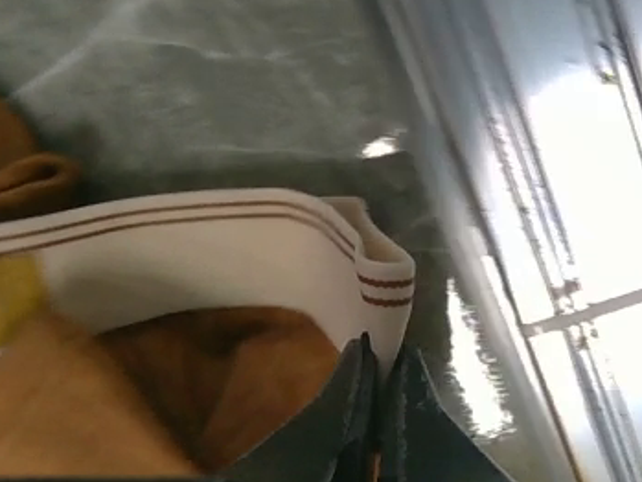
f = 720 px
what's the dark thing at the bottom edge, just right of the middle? the gripper's jaws
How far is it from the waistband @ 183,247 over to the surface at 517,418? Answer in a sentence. The distance separating the waistband @ 183,247 and the surface at 517,418 is roughly 10.6 cm.
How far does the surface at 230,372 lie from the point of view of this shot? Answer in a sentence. The photo places the surface at 230,372 at a depth of 20.4 cm.
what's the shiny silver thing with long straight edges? a metal frame or rail
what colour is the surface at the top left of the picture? it's a dark greyish green.
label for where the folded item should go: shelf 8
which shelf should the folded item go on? shelf 8
